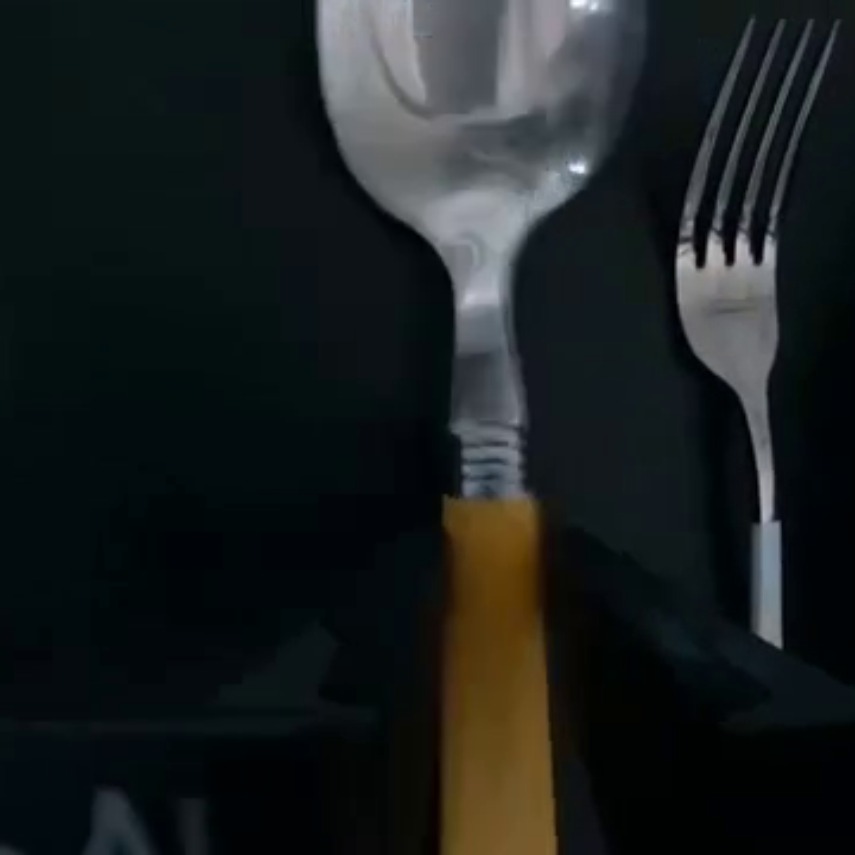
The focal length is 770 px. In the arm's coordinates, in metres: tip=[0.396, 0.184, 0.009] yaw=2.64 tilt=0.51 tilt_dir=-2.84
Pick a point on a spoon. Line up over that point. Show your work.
Spoon: at (490, 357)
Going straight down, the gripper lands at: (508, 568)
Error right in the picture ~ -0.002 m
Error up in the picture ~ 0.029 m
Picture right, in the arm's axes = (cos(yaw), sin(yaw)) = (cos(2.64), sin(2.64)) = (-0.877, 0.481)
Picture up, in the arm's axes = (-sin(yaw), cos(yaw)) = (-0.481, -0.877)
Move = error right * picture right + error up * picture up = -0.002 * (-0.877, 0.481) + 0.029 * (-0.481, -0.877) = (-0.012, -0.026) m
New position = tip + move = (0.396, 0.184) + (-0.012, -0.026) = (0.384, 0.158) m
Length of the move = sqrt((-0.012)**2 + (-0.026)**2) = 0.029 m
Lined up before the move (within 0.02 m)? 0.029 >= 0.02, so no
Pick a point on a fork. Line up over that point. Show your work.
Fork: at (746, 309)
Going straight down, the gripper lands at: (508, 568)
Error right in the picture ~ 0.047 m
Error up in the picture ~ 0.039 m
Picture right, in the arm's axes = (cos(yaw), sin(yaw)) = (cos(2.64), sin(2.64)) = (-0.877, 0.481)
Picture up, in the arm's axes = (-sin(yaw), cos(yaw)) = (-0.481, -0.877)
Move = error right * picture right + error up * picture up = 0.047 * (-0.877, 0.481) + 0.039 * (-0.481, -0.877) = (-0.060, -0.012) m
New position = tip + move = (0.396, 0.184) + (-0.060, -0.012) = (0.336, 0.172) m
Length of the move = sqrt((-0.060)**2 + (-0.012)**2) = 0.061 m
Lined up before the move (within 0.02 m)? 0.061 >= 0.02, so no
